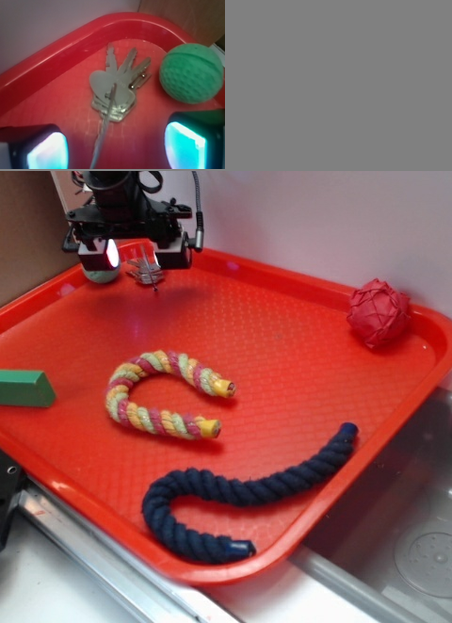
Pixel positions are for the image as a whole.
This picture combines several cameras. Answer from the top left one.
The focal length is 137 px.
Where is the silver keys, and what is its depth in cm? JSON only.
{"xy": [113, 88], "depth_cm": 10.1}
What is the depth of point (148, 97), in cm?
10.6
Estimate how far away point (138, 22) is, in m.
0.116
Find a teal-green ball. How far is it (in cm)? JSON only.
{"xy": [191, 73], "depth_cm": 7.6}
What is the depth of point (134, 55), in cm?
11.4
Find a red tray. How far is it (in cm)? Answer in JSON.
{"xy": [75, 44], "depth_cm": 10.2}
